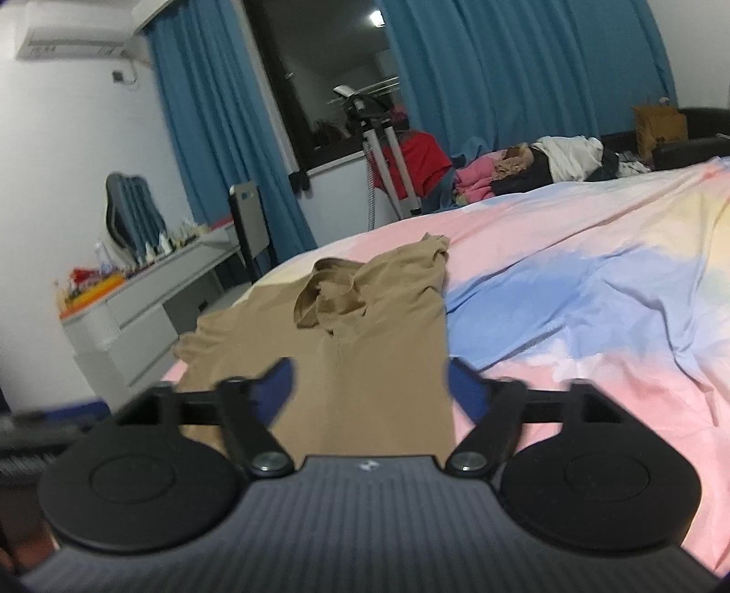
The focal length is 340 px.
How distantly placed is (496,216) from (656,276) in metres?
0.346

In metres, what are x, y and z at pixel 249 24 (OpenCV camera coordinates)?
(-0.775, -1.653, 1.598)

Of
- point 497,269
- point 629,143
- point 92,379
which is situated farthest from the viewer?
point 629,143

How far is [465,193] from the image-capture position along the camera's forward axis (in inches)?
56.31

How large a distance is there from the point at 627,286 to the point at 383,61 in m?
1.838

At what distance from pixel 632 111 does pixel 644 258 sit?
64.45 inches

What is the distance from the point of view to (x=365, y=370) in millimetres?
343

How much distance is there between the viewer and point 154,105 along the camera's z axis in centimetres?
165.8

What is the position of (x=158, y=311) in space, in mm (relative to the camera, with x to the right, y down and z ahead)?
(-860, 113, 1177)

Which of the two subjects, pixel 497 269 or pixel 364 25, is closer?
pixel 497 269

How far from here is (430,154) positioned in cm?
135.0

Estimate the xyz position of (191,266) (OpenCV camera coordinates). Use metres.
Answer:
(-0.842, -0.081, 1.436)

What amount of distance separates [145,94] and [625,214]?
2459 millimetres

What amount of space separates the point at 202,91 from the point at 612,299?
2214mm

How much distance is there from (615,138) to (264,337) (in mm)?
1862

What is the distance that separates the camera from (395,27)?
136.1 cm

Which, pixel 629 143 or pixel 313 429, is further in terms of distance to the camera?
pixel 629 143

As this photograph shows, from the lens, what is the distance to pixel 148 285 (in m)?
1.166

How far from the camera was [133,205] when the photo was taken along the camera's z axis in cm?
145.2

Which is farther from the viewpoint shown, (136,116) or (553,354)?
(136,116)

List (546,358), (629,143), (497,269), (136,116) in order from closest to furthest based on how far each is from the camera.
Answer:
1. (546,358)
2. (497,269)
3. (629,143)
4. (136,116)

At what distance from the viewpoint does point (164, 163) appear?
1751mm

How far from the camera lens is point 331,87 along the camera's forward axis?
177.6cm
